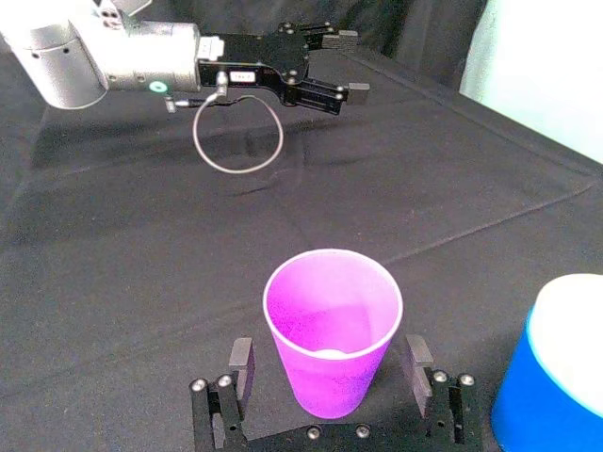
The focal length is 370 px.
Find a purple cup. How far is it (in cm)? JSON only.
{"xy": [332, 300], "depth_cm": 21.5}
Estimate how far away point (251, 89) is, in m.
0.586
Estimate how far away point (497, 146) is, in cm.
44.1
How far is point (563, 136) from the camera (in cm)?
70.5
